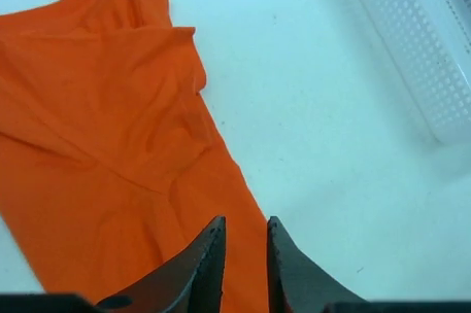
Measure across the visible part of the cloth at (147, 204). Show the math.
Actual span ≈ 19.8 cm
Endpoints: (23, 251), (239, 170)
Span in pixels = sqrt((239 - 23)^2 + (251 - 170)^2) = 231 px
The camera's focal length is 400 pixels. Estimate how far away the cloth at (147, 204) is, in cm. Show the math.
Distance from the camera = focal length * actual span / span in pixels = 400 * 19.8 / 231 = 34.3 cm
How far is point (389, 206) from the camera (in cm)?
47.4
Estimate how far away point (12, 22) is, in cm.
35.5
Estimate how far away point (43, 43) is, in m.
0.36
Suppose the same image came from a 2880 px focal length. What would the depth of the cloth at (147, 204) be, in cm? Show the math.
Distance from the camera = focal length * actual span / span in pixels = 2880 * 19.8 / 231 = 246.9 cm
